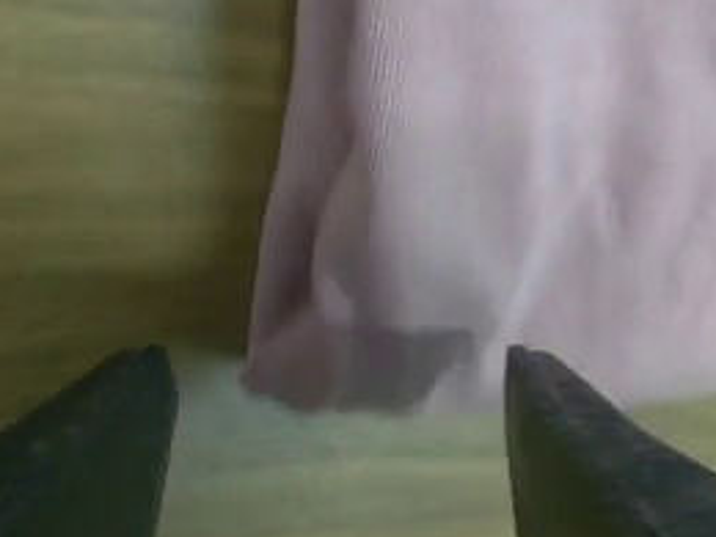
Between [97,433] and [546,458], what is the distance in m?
0.049

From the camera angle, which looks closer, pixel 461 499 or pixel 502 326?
pixel 502 326

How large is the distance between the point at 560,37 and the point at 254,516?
8.7cm

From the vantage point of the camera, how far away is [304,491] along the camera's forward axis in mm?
172

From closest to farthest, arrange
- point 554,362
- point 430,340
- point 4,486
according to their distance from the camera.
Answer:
point 4,486 → point 554,362 → point 430,340

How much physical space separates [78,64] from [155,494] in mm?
59

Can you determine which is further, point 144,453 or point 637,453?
point 144,453

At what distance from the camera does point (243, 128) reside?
0.486 ft

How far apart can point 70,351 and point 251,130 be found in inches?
1.55

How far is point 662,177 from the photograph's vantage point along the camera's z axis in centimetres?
16.9

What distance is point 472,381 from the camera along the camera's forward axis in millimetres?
167

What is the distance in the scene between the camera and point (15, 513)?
0.091 metres

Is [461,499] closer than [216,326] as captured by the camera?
No

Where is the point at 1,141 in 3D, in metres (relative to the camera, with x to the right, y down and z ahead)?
(-0.045, -0.016, 0.136)

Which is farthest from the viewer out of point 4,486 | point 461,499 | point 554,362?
point 461,499

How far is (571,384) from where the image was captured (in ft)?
0.409

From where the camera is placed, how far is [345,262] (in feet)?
0.497

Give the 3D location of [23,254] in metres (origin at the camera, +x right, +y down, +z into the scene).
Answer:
(-0.044, -0.002, 0.142)

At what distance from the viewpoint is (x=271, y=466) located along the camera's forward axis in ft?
0.552

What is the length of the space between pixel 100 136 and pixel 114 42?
1.2 centimetres

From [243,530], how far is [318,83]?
0.071 m

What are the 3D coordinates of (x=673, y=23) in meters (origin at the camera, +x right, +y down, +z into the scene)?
(0.048, -0.037, 0.162)

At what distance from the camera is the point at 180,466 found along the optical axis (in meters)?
0.162
